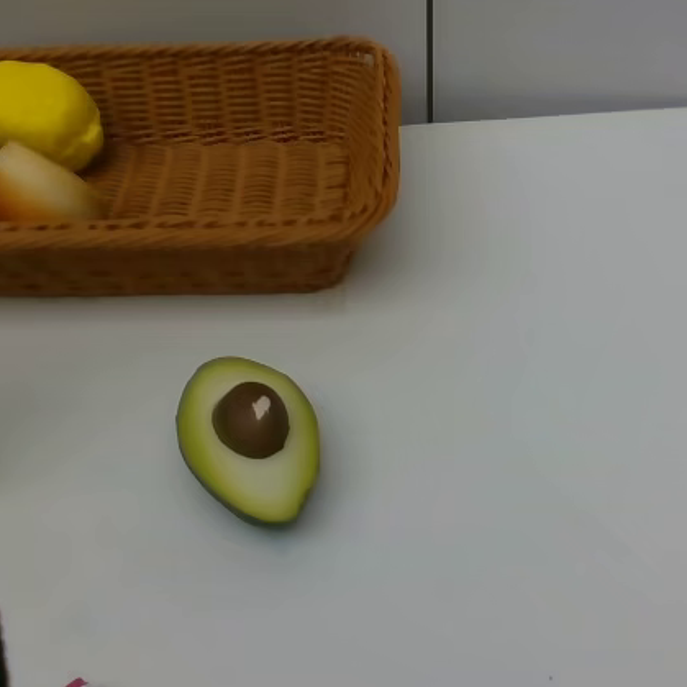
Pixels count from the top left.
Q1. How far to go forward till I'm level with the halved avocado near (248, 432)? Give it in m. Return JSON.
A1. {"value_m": 0.301}

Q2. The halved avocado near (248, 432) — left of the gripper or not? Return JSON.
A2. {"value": true}

